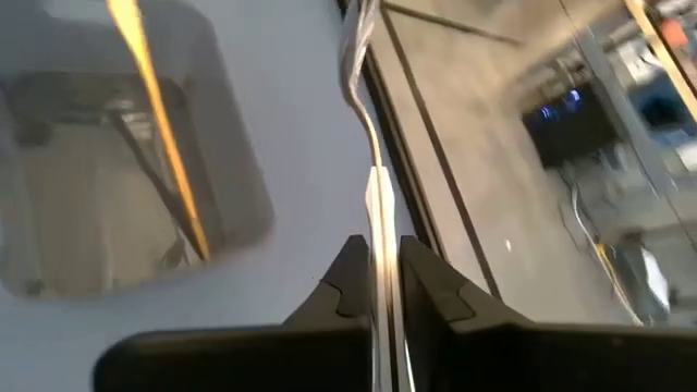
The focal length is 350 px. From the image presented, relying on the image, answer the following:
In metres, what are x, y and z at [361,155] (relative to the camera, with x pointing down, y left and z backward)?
(-0.047, -0.016, -0.417)

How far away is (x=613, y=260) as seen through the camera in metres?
2.56

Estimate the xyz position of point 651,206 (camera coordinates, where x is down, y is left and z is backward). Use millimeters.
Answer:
(77, -2125, -2455)

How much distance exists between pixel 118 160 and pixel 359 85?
0.29 meters

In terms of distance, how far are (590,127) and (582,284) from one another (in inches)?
40.03

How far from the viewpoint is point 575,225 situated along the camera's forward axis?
2.45 metres

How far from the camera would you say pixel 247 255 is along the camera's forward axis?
0.997 feet

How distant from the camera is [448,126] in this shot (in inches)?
79.78

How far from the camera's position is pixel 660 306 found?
95.71 inches

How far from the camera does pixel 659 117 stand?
226.7 cm

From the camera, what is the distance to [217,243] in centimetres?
29.4

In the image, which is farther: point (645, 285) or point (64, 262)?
point (645, 285)

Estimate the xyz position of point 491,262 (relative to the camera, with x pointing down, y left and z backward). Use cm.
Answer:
(34.5, -73.9, -181.2)

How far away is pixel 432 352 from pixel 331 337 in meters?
0.04

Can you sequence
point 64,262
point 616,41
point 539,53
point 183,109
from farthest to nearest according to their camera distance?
point 539,53, point 616,41, point 183,109, point 64,262

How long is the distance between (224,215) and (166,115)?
0.10m

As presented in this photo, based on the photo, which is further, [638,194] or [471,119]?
[638,194]

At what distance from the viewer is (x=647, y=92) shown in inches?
91.24

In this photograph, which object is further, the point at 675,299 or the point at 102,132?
the point at 675,299

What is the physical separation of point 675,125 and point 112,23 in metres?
2.97

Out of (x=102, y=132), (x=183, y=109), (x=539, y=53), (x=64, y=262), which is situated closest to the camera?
(x=64, y=262)

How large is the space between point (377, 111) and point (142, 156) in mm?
275

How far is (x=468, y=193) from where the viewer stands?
1914mm
